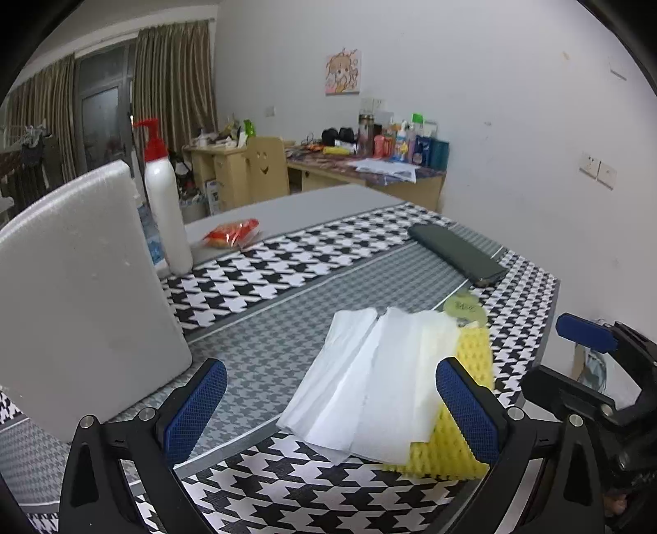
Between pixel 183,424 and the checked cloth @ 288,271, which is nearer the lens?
pixel 183,424
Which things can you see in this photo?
In view are a patterned tablecloth, a folded white cloth, a yellow textured cloth, a white bottle with a red top, a dark flat case, a red packet, a desk with bottles on it, a chair, curtains and black gripper parts with blue pads.
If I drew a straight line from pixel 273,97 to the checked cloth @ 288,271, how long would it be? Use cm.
217.7 centimetres
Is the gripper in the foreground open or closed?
The gripper is open.
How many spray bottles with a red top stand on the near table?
One
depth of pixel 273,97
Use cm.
169.8 centimetres
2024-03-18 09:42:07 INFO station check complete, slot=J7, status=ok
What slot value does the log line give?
J7
